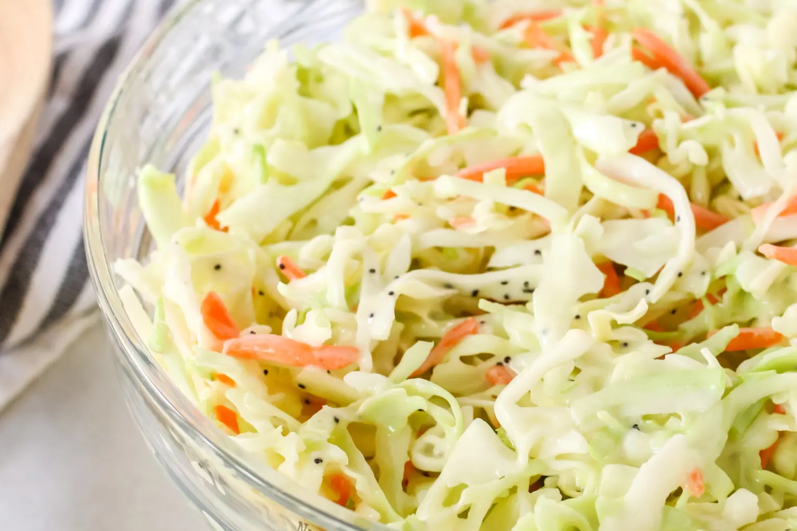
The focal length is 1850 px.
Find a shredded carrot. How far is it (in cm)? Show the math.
Location: (291, 352)
Opposite edges: (224, 346), (356, 358)
Apparent size = sqrt((356 - 224)**2 + (358 - 346)**2) = 133 px
Actual size ~ 3.0 cm
Depth = focal length * actual size / apparent size = 1850 * 3.0 / 133 = 41.7 cm
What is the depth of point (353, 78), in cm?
48.1
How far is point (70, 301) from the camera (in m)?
0.540
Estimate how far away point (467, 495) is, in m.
0.396
